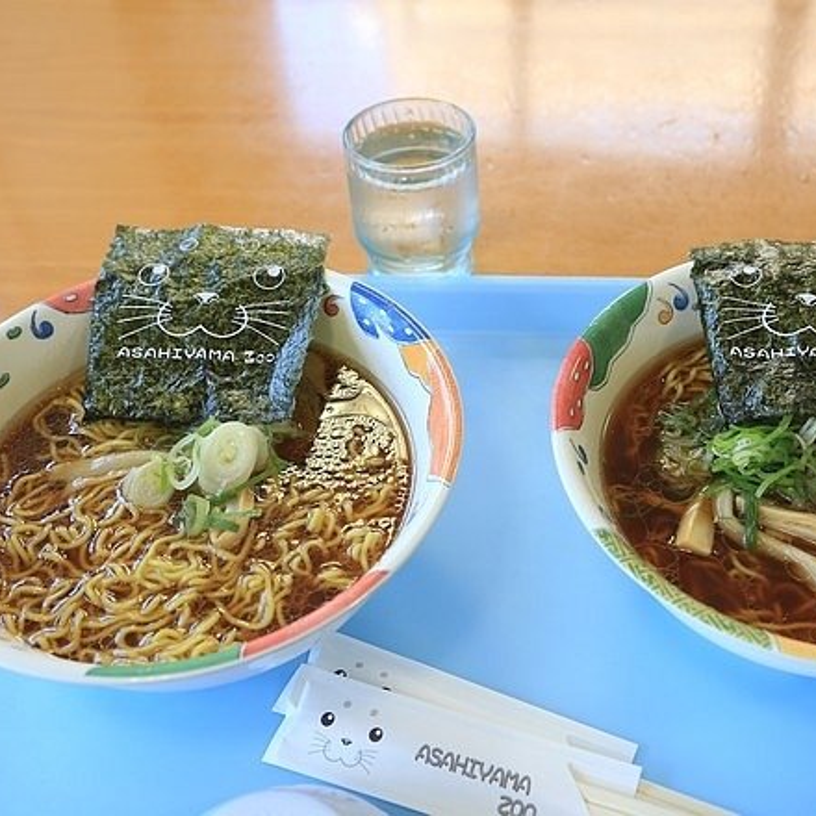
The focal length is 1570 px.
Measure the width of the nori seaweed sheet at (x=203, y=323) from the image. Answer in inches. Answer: 3.1 in
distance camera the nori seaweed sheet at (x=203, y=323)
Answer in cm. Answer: 60.4 cm
